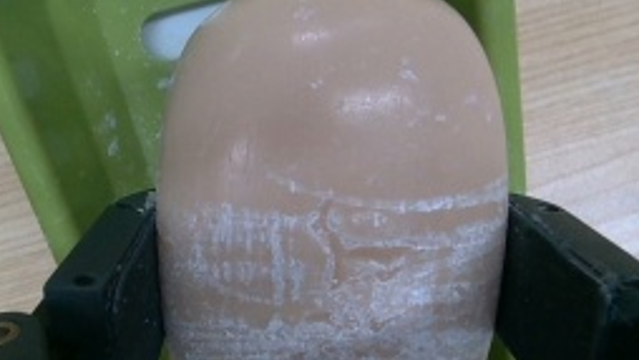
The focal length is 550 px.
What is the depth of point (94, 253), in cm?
7.3
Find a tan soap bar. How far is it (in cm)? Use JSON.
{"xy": [330, 220], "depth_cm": 6.7}
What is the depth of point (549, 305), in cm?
7.4
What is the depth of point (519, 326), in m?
0.08
